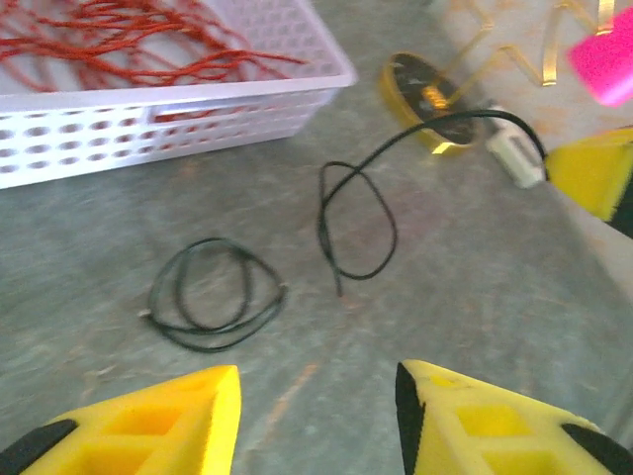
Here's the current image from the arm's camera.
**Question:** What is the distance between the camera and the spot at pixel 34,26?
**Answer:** Its depth is about 26.8 cm.

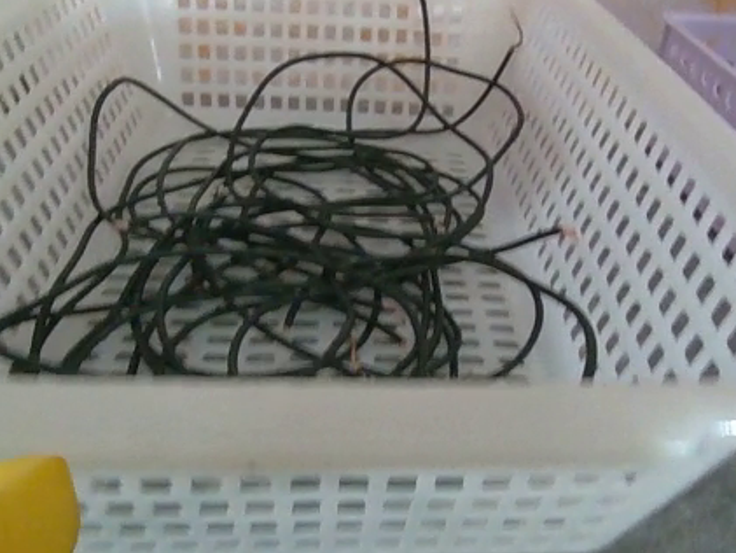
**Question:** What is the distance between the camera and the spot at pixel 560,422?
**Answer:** Its depth is about 11.1 cm.

